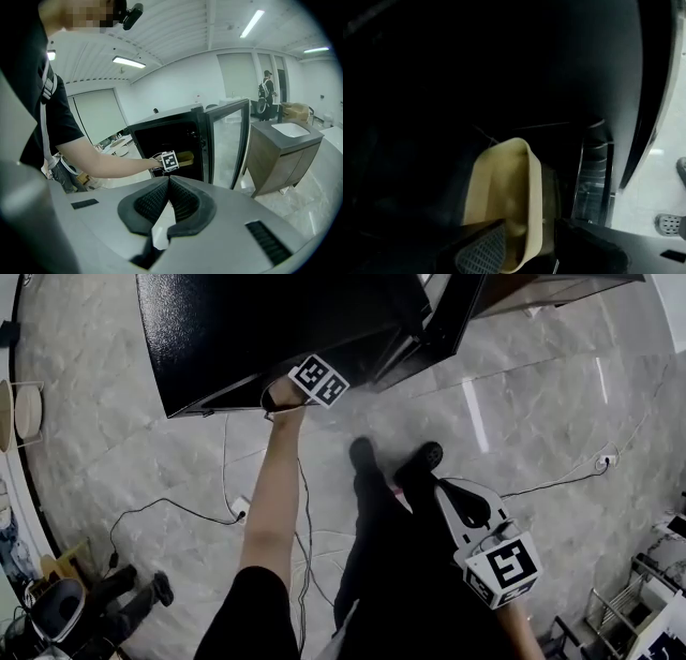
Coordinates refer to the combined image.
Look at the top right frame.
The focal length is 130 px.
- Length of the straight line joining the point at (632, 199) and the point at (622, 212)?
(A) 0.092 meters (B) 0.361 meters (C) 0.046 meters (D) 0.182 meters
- A
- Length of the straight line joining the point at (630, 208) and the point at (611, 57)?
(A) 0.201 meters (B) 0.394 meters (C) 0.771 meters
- C
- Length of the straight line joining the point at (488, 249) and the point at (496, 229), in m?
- 0.015 meters
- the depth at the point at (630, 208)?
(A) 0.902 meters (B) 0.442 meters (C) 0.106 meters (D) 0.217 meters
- B
